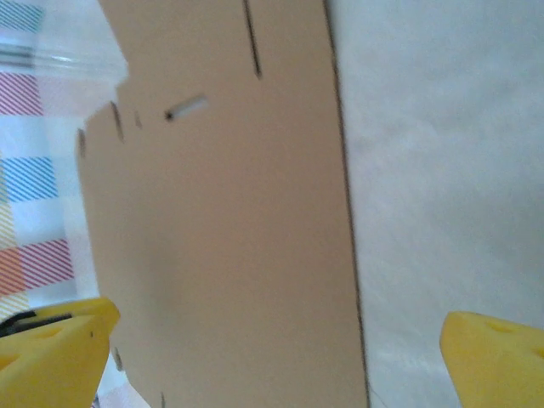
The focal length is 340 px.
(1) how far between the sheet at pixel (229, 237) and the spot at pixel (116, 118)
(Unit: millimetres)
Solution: around 215 millimetres
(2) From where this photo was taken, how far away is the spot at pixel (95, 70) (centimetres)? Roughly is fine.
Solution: around 38 centimetres
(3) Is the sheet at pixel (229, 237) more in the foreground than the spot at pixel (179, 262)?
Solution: yep
